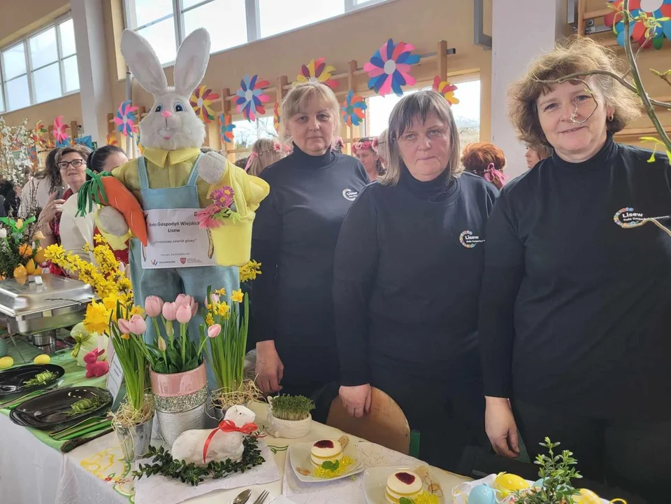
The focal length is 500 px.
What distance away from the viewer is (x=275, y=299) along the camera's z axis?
58.7 inches

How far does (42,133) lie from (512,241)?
793 centimetres

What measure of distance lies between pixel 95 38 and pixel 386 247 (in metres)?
7.15

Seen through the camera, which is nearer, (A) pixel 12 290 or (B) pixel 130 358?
(B) pixel 130 358

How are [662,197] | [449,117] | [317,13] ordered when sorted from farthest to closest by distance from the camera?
[317,13]
[449,117]
[662,197]

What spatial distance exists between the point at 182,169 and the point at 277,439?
0.66 metres

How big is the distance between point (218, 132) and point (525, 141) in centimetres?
500

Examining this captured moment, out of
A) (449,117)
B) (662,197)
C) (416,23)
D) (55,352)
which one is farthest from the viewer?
(416,23)

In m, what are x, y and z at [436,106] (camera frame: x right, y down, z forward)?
(0.24, -0.34, 1.17)

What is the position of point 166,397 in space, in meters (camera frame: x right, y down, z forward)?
(-0.35, 0.30, 1.02)

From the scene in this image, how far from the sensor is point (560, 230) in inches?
38.7

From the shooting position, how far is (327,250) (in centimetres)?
142

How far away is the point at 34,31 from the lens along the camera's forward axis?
816cm

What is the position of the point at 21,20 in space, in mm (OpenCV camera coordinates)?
(-5060, -3720, 8070)

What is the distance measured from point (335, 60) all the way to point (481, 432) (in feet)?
12.9

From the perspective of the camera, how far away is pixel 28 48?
8.45 metres

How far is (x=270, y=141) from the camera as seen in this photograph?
8.29 ft

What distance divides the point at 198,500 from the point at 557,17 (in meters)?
3.19

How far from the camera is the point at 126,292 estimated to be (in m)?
1.30

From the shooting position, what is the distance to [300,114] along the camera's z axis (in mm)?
1447

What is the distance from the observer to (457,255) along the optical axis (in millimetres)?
1162

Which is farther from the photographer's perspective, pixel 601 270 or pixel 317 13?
pixel 317 13

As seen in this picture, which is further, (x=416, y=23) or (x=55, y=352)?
(x=416, y=23)
